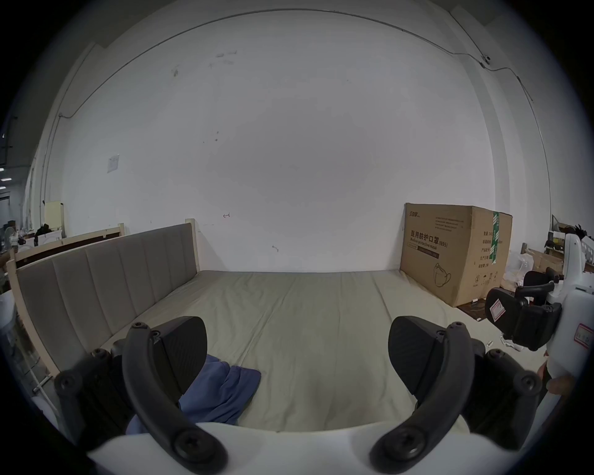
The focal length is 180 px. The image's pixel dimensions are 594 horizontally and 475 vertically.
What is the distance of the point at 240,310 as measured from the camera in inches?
27.62

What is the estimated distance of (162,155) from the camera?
41.03 inches

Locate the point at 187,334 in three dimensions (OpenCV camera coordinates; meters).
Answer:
(-0.054, 0.047, 0.067)

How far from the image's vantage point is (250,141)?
3.428 feet

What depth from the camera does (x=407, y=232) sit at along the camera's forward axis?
1.11 meters

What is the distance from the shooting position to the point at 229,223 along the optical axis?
1.14 meters

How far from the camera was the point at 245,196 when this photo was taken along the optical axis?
111.2 cm

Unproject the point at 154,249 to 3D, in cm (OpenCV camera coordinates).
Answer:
(-72.4, 5.8, 69.9)

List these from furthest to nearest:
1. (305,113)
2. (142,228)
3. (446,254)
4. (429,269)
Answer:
(142,228) → (305,113) → (429,269) → (446,254)

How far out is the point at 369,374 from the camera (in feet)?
1.19

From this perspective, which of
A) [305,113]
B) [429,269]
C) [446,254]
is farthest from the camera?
[305,113]

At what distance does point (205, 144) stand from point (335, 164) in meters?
0.93

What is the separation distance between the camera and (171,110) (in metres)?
0.97

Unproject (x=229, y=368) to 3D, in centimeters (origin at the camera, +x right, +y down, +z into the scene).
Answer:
(-18.3, 34.9, 36.4)

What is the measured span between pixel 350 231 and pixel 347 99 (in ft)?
3.19

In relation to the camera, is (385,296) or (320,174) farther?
(320,174)

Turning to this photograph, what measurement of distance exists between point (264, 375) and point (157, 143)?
172.1 centimetres

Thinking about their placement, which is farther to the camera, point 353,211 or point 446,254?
point 353,211

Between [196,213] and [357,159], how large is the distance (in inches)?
46.75

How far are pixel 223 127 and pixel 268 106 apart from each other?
0.35m

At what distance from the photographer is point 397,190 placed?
3.609ft

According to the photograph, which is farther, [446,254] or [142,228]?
[142,228]

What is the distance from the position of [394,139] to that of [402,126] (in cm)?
15.8
